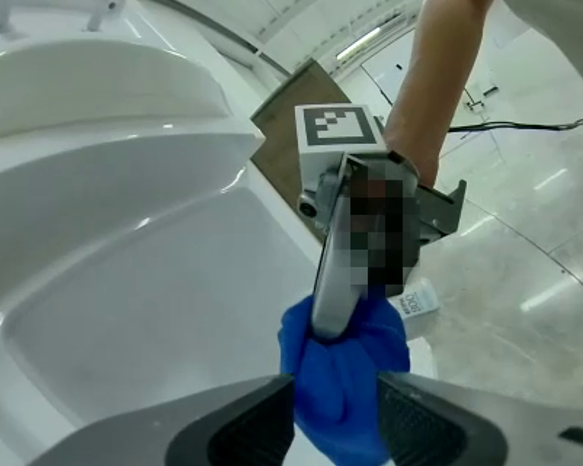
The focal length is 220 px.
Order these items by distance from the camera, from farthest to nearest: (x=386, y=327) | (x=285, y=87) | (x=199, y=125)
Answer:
1. (x=285, y=87)
2. (x=199, y=125)
3. (x=386, y=327)

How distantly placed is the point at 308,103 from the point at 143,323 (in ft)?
2.943

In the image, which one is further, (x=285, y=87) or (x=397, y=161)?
(x=285, y=87)

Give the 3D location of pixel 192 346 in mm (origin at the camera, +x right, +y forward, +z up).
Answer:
(-130, 250, -138)

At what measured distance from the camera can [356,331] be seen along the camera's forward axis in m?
0.121

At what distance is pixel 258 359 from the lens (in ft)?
0.958

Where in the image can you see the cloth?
[349, 385]

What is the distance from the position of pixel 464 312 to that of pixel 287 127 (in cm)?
89.2

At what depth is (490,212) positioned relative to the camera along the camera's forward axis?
1.502ft

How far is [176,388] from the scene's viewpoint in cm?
20.6

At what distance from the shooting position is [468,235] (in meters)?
0.456

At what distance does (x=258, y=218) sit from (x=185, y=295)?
0.142 metres

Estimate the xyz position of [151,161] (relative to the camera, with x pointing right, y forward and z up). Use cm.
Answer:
(-9.1, 13.5, 4.8)

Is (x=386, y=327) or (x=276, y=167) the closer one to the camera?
(x=386, y=327)

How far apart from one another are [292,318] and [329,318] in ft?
0.076

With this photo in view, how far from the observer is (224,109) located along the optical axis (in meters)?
0.197

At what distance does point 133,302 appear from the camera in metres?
0.229

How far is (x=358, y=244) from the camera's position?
0.126 meters
